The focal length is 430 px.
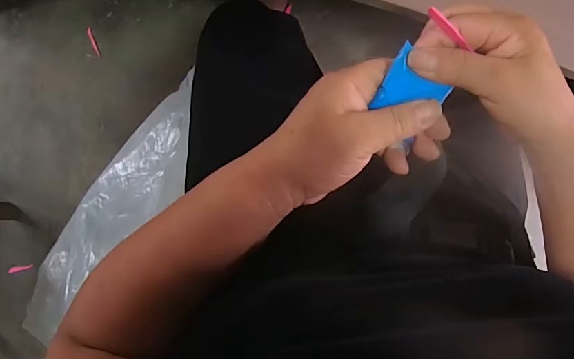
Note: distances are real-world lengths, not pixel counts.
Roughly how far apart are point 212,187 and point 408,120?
135mm

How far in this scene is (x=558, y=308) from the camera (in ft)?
0.659

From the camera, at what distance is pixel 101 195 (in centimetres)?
84.9

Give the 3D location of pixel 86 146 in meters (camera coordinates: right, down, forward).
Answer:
(-0.532, -0.080, 1.025)

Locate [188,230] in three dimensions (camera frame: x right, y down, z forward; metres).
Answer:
(-0.065, 0.033, 0.270)

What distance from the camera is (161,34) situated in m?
1.046

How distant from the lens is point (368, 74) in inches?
10.42

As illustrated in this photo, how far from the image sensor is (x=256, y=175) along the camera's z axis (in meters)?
0.259

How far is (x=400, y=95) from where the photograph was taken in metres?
0.258

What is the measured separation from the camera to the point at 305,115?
10.24 inches

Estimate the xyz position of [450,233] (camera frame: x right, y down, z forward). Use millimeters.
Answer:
(115, 39, 284)

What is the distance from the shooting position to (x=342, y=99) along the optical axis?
0.844ft

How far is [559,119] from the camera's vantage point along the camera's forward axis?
0.220 meters
